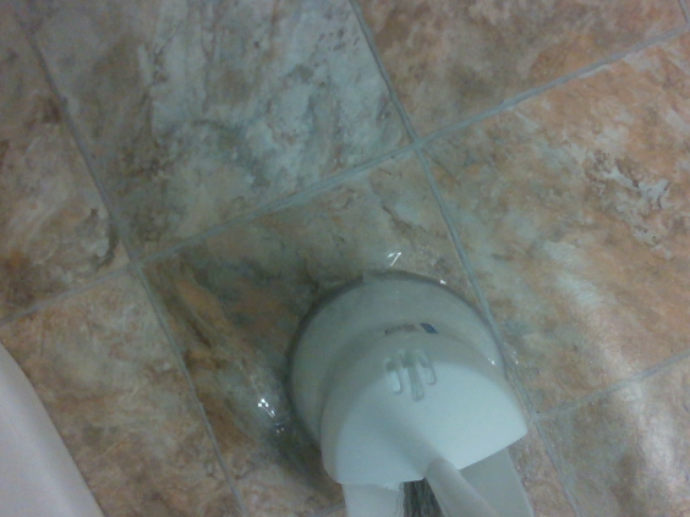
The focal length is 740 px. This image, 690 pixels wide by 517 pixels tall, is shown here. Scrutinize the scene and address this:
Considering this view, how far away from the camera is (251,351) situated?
18.94 inches

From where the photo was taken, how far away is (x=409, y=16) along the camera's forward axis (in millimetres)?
464

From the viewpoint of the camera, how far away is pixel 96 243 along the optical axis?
47.5cm

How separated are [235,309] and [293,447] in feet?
0.32

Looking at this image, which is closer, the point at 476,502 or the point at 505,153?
the point at 476,502

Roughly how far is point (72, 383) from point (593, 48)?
0.39 meters

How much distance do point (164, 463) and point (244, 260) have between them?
14.0 cm

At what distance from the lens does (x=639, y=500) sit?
48.9 centimetres

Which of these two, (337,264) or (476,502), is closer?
(476,502)

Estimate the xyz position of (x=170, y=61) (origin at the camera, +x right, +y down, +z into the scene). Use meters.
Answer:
(-0.109, -0.124, 0.468)

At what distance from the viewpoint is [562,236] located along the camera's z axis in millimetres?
477

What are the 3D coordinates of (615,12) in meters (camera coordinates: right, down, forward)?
(0.172, -0.157, 0.469)

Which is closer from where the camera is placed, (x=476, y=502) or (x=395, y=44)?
(x=476, y=502)

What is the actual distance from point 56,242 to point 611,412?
37.1cm

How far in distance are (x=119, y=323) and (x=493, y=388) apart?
0.854 ft

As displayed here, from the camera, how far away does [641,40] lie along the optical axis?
0.47 metres

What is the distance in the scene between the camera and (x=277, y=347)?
482mm

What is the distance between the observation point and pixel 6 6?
461 millimetres

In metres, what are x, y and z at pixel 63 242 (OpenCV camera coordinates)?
(-0.177, -0.010, 0.474)

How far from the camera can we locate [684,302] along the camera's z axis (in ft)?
1.58

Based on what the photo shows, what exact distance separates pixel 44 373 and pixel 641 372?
38.2 centimetres
